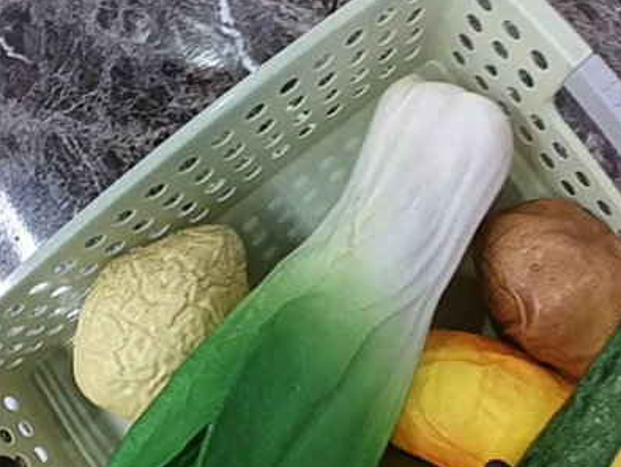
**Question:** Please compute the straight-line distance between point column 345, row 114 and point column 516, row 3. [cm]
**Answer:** 9.5 cm.

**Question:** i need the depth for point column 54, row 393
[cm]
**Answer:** 24.8 cm.

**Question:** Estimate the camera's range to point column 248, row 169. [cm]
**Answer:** 21.7 cm.

